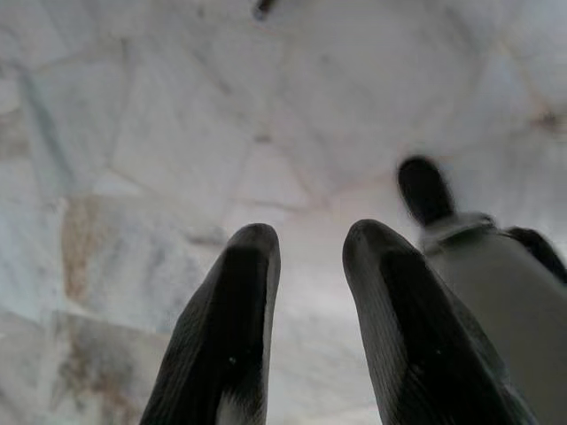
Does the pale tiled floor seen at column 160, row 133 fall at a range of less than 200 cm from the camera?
Yes
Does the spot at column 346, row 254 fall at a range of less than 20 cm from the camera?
Yes
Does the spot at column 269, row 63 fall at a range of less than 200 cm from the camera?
Yes
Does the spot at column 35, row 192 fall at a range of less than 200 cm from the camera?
Yes
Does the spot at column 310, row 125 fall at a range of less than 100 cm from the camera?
Yes
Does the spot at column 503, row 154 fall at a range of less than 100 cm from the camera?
Yes
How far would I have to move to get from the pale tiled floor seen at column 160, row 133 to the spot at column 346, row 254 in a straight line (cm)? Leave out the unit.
80.0
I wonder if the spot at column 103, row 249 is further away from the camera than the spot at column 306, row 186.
Yes
